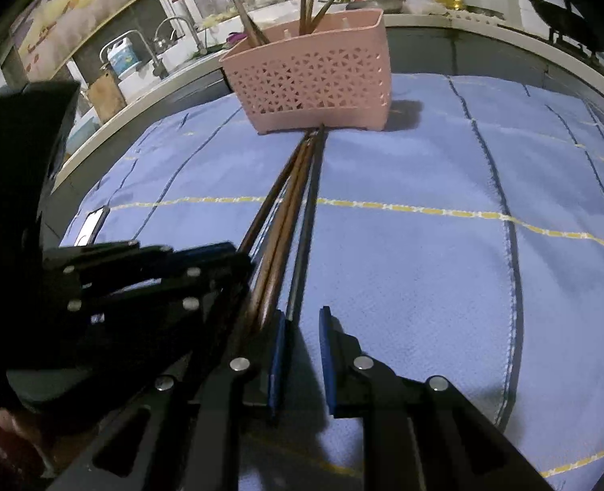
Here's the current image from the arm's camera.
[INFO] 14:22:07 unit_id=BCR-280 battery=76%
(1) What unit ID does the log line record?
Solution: BCR-280
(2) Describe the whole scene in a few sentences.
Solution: A black gripper reaches over a table covered with a blue cloth that has dark and yellow stripes. Several brown and dark chopsticks lie on the cloth in front of a pink perforated basket with more sticks in it. A counter with a sink and faucet is visible in the background.
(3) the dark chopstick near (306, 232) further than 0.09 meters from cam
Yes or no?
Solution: Yes.
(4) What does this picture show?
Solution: A black gripper is poised over chopsticks lying on a blue striped cloth, near a pink basket in a kitchen-like room.
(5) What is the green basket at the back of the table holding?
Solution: The basket is pink; it holds chopsticks.
